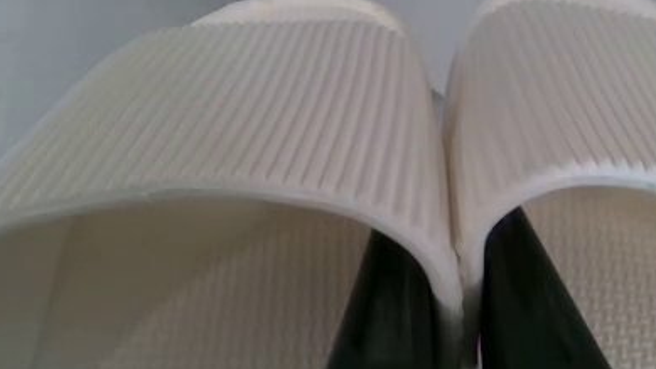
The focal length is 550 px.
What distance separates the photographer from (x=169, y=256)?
0.155m

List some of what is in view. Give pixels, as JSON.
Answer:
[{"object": "white slippers", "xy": [631, 105]}]

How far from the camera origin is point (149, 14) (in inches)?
43.48

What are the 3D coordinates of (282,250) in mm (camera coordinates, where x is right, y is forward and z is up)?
(-12, 153, -18)

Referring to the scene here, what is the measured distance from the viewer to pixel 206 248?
160mm

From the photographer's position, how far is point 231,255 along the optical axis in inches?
6.34

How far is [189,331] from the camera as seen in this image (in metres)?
0.148

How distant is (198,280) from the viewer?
0.516ft

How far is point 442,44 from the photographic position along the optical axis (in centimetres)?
52.3

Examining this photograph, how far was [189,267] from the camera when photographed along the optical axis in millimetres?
158
